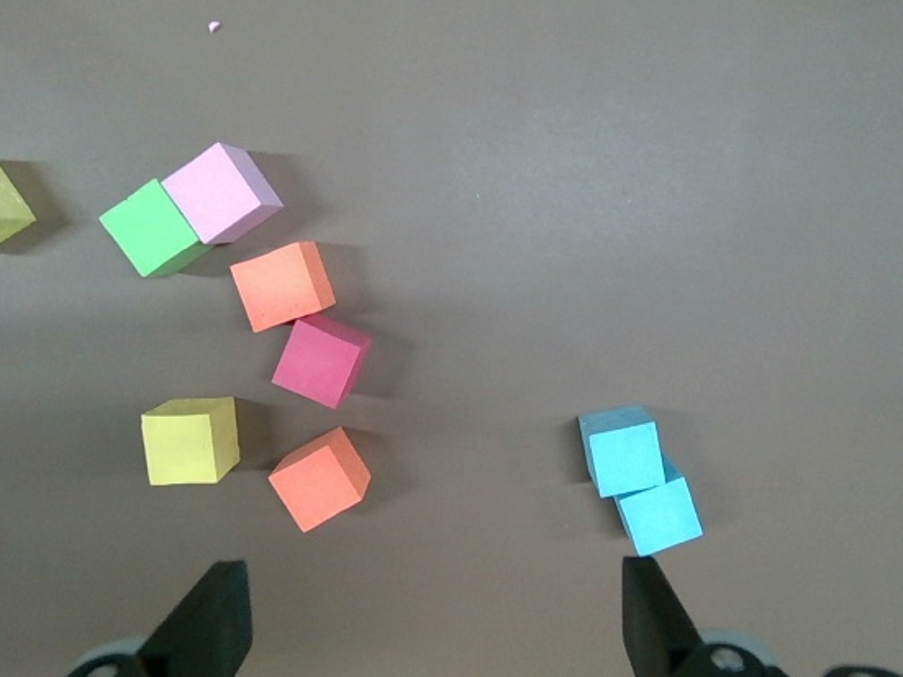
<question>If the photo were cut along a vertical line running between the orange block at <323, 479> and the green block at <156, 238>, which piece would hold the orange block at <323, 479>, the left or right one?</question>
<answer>right</answer>
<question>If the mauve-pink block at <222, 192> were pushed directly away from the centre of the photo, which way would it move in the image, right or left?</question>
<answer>left</answer>
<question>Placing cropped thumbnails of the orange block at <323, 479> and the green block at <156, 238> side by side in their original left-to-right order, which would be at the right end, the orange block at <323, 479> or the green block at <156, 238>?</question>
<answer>the orange block</answer>
